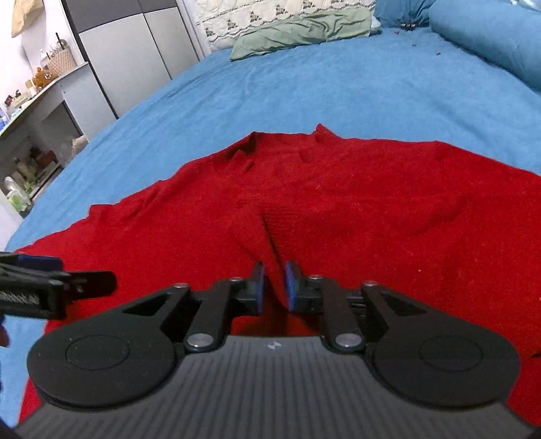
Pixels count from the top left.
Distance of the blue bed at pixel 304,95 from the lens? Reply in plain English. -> The distance between the lens and the blue bed at pixel 304,95 is 39.9cm.
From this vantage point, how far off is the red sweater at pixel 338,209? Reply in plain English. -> By my estimate, the red sweater at pixel 338,209 is 16.3cm from the camera.
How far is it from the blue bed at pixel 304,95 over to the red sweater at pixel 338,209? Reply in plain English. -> As the crow flies, the blue bed at pixel 304,95 to the red sweater at pixel 338,209 is 31.0cm.
